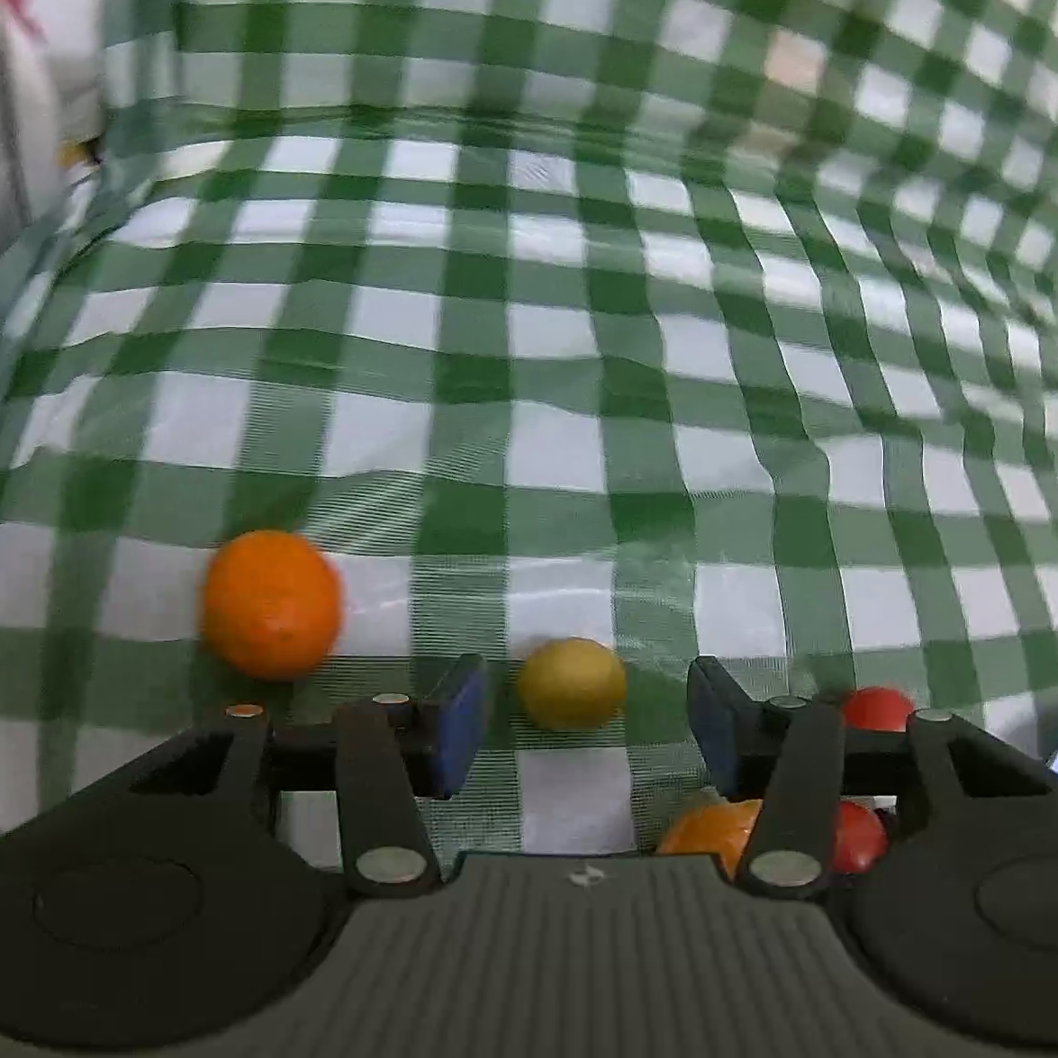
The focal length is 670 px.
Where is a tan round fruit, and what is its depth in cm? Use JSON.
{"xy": [573, 681], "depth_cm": 17.4}
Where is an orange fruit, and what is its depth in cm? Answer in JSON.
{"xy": [273, 592], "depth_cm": 15.0}
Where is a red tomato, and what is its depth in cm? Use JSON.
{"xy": [863, 844], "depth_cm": 16.2}
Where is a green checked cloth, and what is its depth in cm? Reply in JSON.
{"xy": [813, 299], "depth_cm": 31.8}
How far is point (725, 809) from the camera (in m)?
0.16
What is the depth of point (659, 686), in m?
0.20
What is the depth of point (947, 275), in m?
0.38
